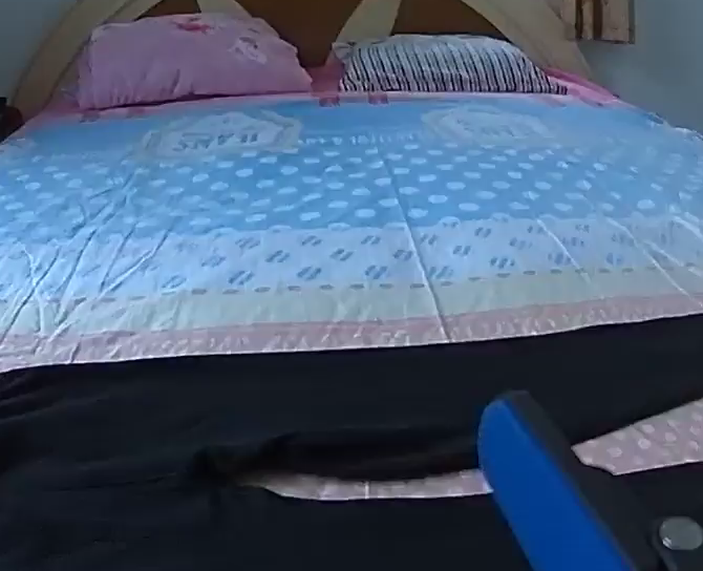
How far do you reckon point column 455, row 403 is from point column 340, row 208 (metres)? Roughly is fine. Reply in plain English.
It's about 0.44 m.

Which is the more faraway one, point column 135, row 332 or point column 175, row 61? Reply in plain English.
Point column 175, row 61, by depth.

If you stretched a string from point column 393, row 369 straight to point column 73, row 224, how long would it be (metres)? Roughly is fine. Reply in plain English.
I get 0.52 m.

